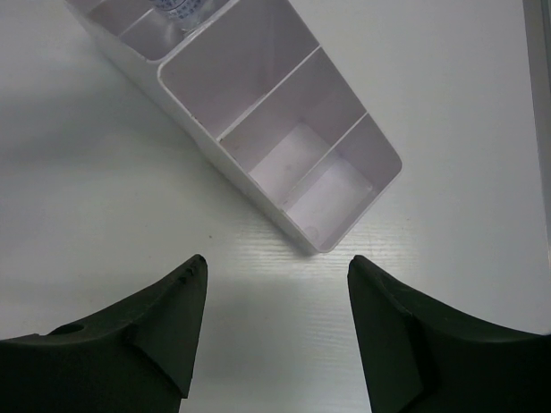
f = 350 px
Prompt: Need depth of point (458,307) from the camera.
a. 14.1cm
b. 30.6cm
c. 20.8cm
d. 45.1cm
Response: b

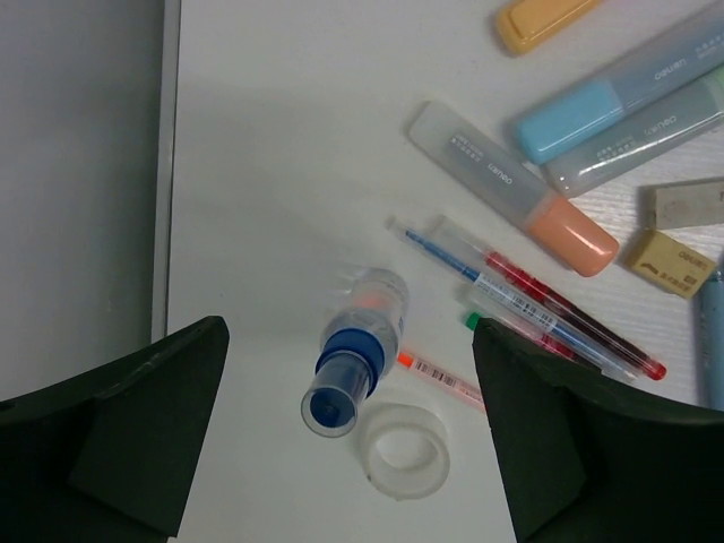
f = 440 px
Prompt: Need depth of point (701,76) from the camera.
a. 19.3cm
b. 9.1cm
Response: a

